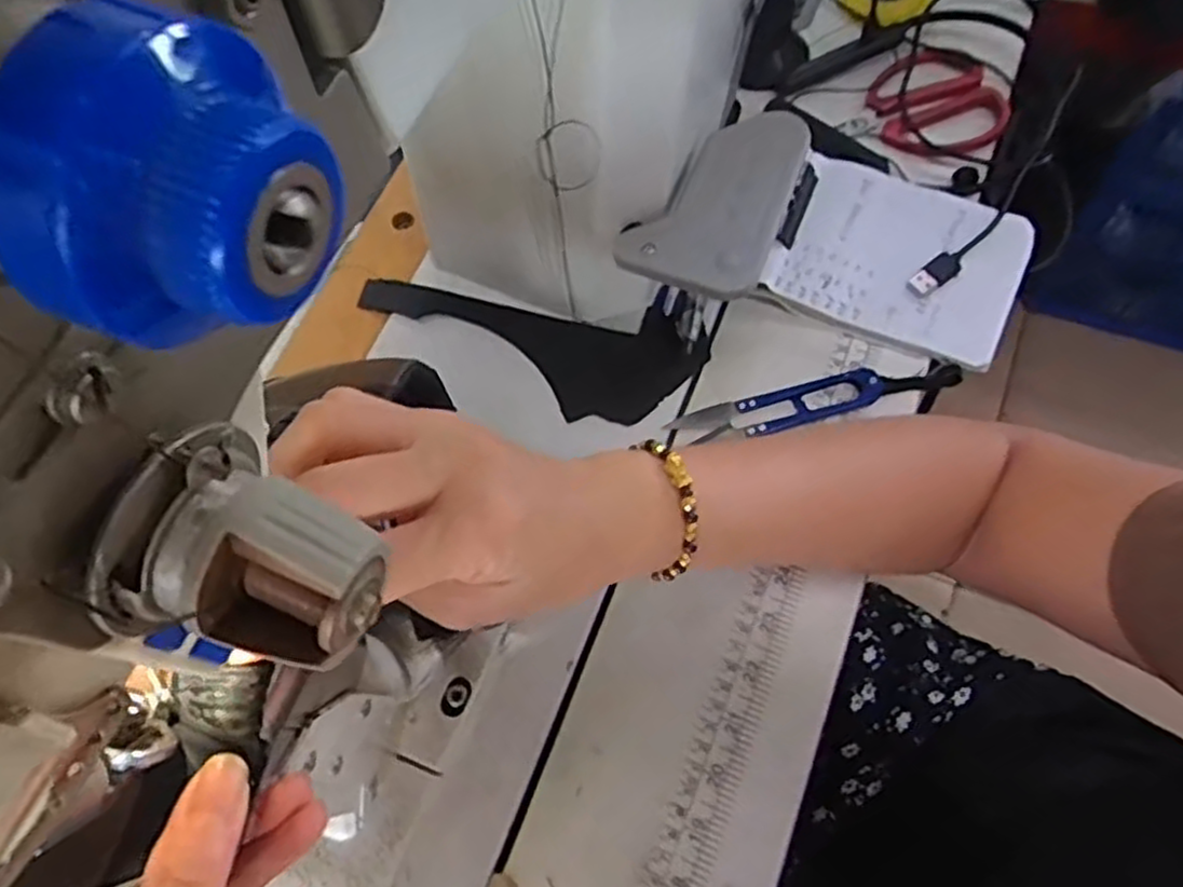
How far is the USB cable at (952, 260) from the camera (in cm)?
46.7
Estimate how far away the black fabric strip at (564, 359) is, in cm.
46.2
